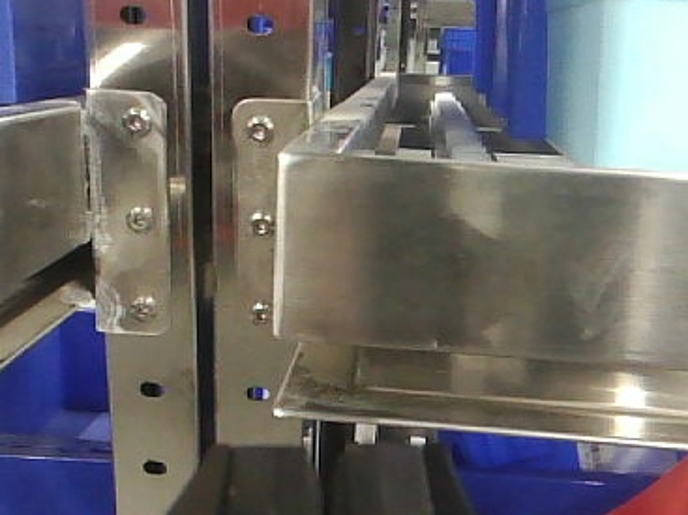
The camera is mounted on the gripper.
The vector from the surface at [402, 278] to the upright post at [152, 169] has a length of 0.170 metres.
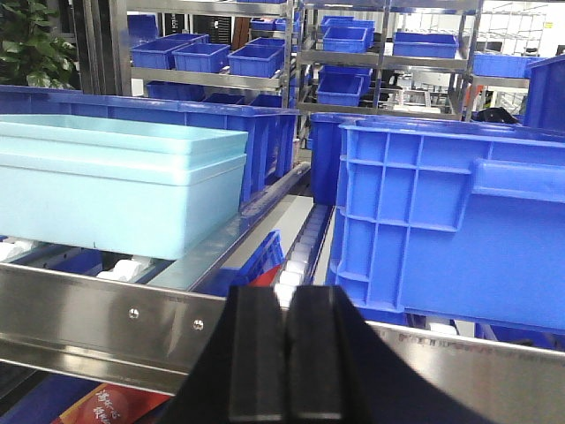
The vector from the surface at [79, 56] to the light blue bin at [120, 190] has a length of 0.759 metres.
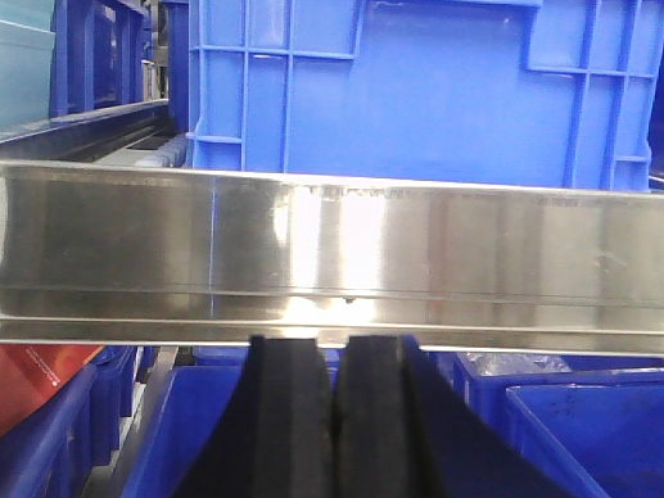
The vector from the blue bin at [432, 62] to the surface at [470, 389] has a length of 0.729 metres.
